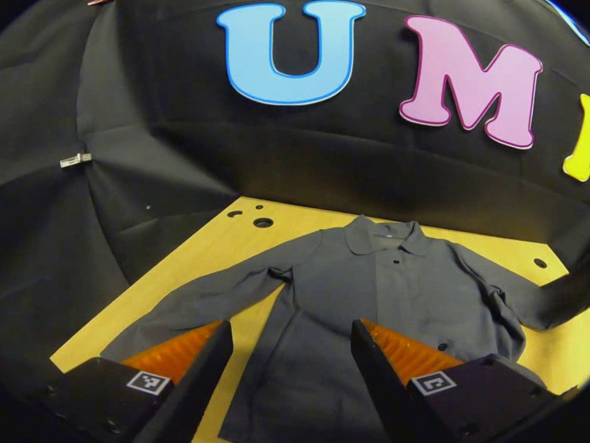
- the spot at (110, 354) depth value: 23.3 cm
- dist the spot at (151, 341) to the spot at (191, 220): 57.6 cm
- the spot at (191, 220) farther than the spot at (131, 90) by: 26.3 cm
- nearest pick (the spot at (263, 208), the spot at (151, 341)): The spot at (151, 341)
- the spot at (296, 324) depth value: 35.0 cm
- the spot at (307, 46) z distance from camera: 40.1 cm
